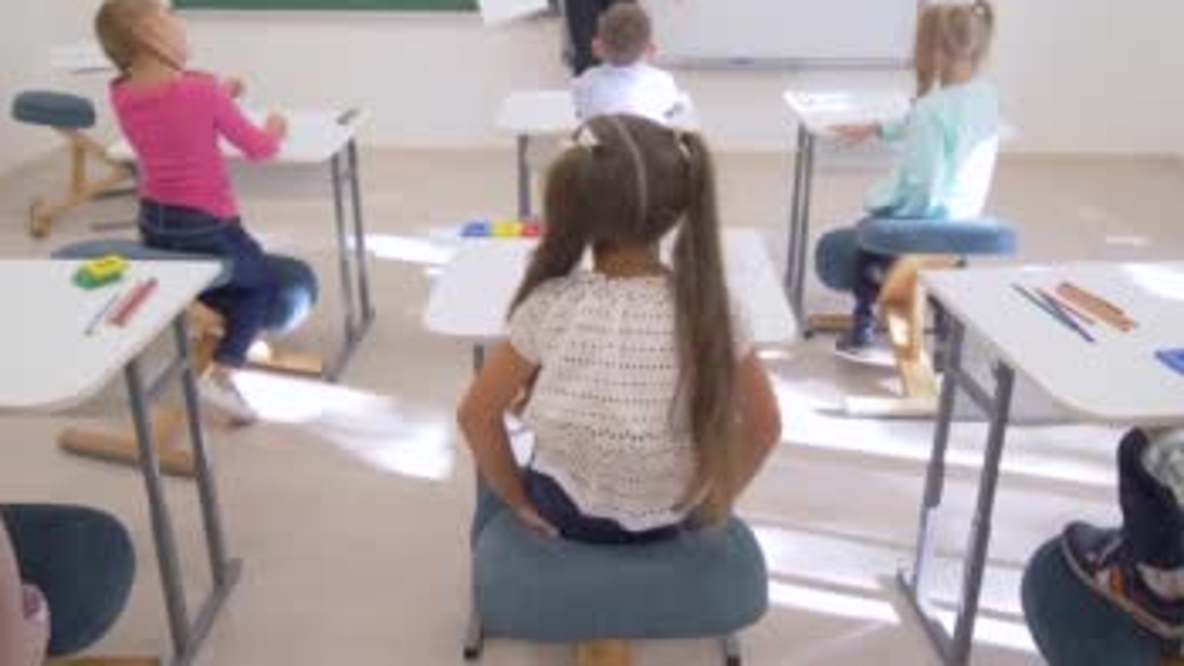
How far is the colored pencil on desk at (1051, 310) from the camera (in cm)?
170.7
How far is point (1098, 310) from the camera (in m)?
1.731
